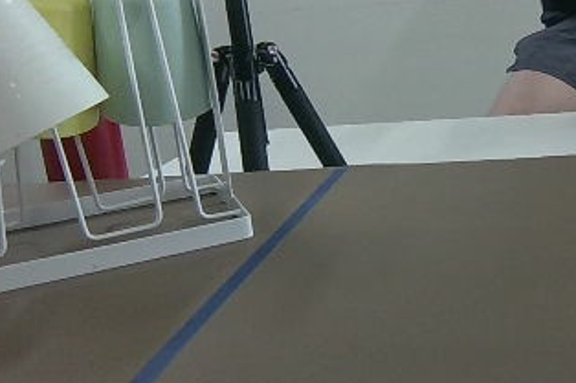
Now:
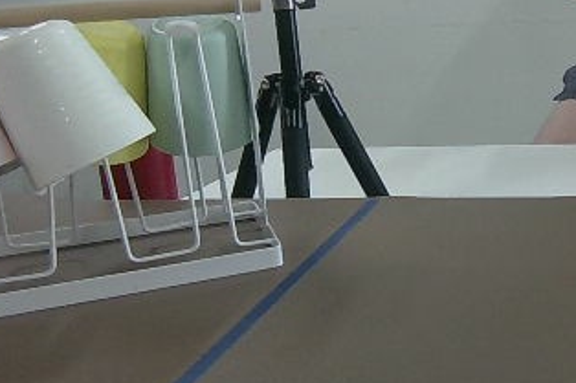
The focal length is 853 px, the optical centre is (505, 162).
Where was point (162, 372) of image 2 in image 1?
[136, 349]
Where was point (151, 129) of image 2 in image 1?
[104, 95]
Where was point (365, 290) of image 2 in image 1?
[346, 256]
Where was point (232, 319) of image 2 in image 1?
[205, 292]
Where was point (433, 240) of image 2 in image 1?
[410, 205]
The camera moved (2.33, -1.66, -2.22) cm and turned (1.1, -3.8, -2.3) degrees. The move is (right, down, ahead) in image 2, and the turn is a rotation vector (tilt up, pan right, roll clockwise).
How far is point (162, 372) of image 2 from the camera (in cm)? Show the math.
Same point in image 1: (136, 349)
Lens distortion: small
Without the rotation = (136, 349) rotated by (-1.1, 3.8, 2.3) degrees = (193, 348)
Disparity in x = 193 - 162 = 31 px
Pixels from centre = 193 - 505 = -312 px
Depth = (focal length × move right - pixels from centre × move ahead) / disparity = (853 × 2.33 - (-312) × (-2.22)) / 31 = (1987.49 - 692.64) / 31 = 1294.85 / 31 = 41.8 cm
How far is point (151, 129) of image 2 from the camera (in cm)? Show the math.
Same point in image 1: (104, 95)
Lens distortion: small
Without the rotation = (104, 95) rotated by (-1.1, 3.8, 2.3) degrees = (174, 99)
Disparity in y = 99 - 129 = -30 px
Pixels from centre = 99 - 162 = -63 px
Depth = (focal length × move down - pixels from centre × move ahead) / disparity = (853 × (-1.66) - (-63) × (-2.22)) / (-30) = (-1415.98 - 139.86) / (-30) = -1555.84 / (-30) = 51.9 cm
